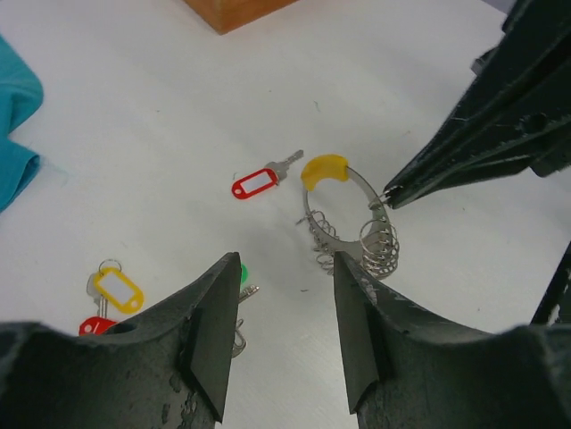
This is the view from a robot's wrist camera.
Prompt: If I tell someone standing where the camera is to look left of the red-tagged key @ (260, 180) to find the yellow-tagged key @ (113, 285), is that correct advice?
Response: Yes.

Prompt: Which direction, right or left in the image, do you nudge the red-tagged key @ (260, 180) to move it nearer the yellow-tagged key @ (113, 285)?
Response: Left.

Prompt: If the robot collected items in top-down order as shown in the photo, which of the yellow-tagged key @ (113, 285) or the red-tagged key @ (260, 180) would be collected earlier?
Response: The red-tagged key.

